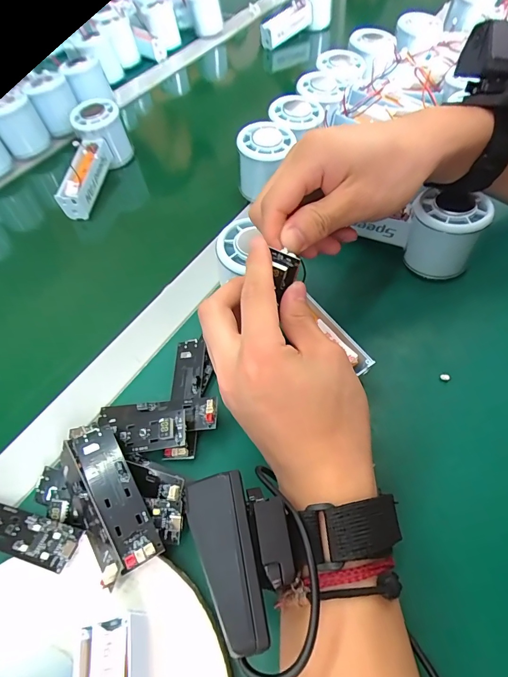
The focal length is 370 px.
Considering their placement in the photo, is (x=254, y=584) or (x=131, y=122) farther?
(x=131, y=122)

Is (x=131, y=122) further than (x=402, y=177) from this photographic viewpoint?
Yes

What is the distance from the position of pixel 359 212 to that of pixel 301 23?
2.097 feet

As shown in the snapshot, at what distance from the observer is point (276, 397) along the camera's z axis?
185 millimetres

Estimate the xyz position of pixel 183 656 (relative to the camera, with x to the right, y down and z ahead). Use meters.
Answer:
(-0.036, 0.162, 0.188)

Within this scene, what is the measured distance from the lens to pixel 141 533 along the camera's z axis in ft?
0.67

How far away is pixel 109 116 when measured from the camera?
0.42 meters

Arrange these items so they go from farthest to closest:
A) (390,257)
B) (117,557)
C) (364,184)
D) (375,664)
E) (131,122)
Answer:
1. (131,122)
2. (390,257)
3. (364,184)
4. (117,557)
5. (375,664)

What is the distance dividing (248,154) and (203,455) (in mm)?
271

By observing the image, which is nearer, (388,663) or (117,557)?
(388,663)

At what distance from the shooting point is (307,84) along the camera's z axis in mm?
411

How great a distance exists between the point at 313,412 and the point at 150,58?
69.0 cm

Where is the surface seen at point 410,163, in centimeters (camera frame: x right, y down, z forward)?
(9.7, -10.8, 22.8)

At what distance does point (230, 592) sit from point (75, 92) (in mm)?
584

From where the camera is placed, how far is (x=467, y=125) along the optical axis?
0.24 metres

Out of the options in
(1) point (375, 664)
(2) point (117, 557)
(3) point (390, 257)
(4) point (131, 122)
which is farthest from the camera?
(4) point (131, 122)

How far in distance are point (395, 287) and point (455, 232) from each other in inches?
2.64

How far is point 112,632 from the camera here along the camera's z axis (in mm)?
171

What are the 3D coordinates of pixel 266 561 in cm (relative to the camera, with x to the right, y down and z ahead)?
(0.5, 9.5, 15.7)

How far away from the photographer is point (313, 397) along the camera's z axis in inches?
7.33

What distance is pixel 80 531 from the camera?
217 millimetres

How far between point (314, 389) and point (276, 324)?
4.0cm

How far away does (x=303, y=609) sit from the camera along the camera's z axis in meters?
0.16
